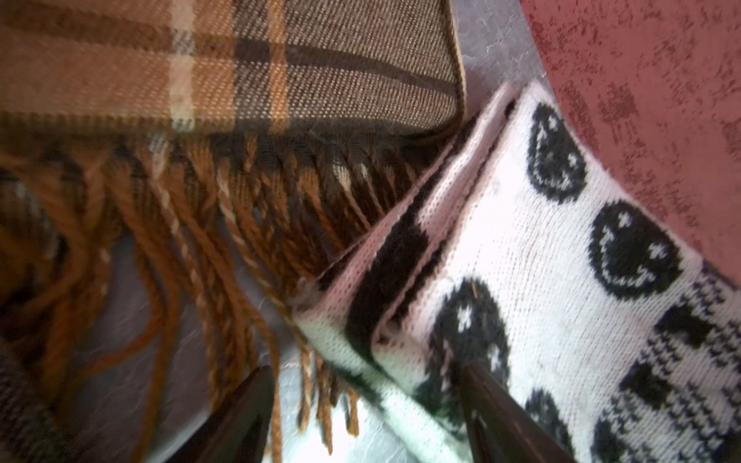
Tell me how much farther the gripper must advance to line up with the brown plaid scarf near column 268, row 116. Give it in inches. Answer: 1.8 inches
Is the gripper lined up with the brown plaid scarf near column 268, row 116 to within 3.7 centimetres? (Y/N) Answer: N
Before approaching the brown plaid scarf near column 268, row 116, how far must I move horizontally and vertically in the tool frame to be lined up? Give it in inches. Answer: 1.5 inches to the left, 3.1 inches up
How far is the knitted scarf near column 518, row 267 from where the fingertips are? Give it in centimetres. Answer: 10.1 centimetres
